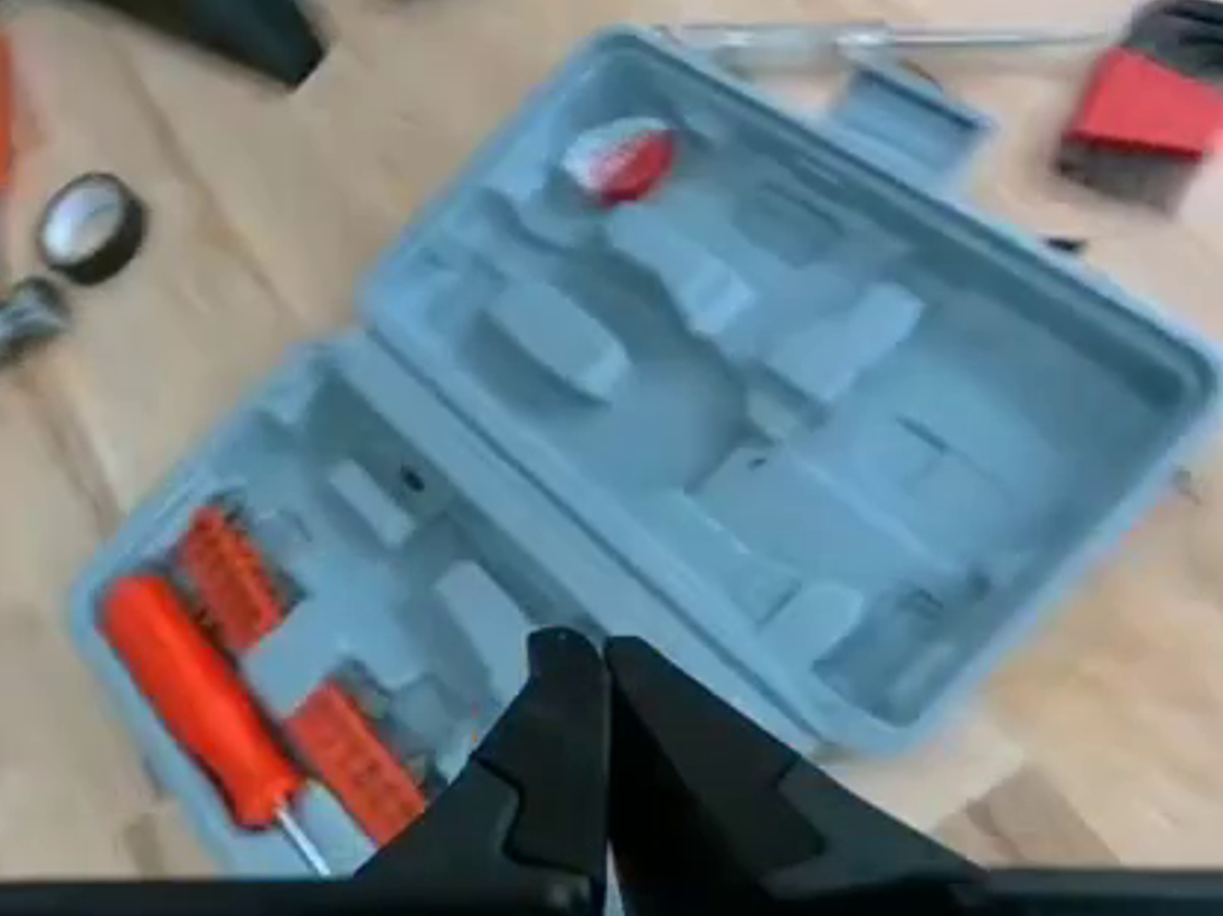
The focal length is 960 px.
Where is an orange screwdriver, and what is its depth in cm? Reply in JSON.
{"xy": [187, 681], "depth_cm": 27.5}
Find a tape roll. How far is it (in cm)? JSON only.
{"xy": [89, 237], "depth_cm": 36.9}
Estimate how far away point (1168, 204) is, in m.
0.247
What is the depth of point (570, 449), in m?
0.272
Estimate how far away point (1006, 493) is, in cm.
23.3
